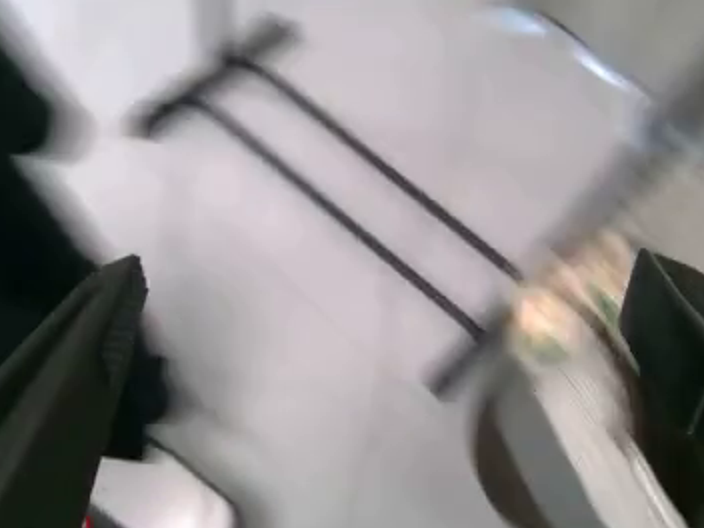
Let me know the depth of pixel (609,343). about 63.6 cm
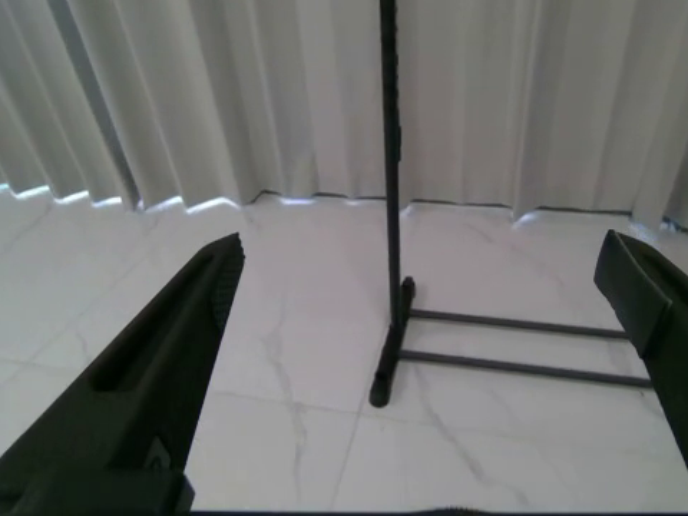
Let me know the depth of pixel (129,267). about 143.5 cm
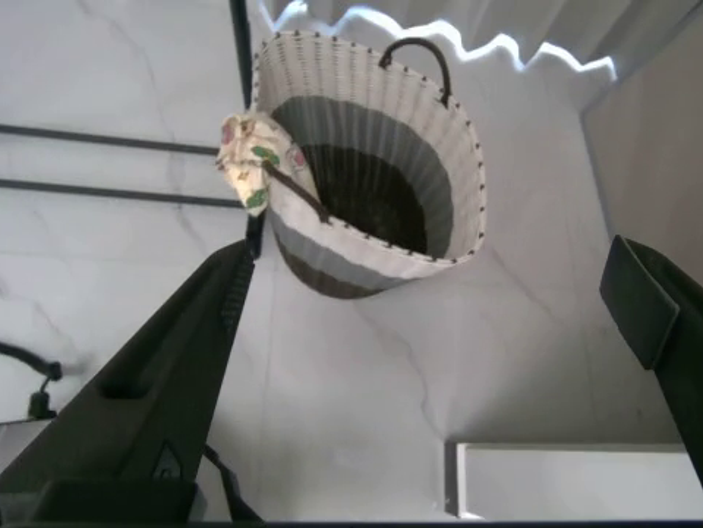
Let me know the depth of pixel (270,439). about 105.5 cm
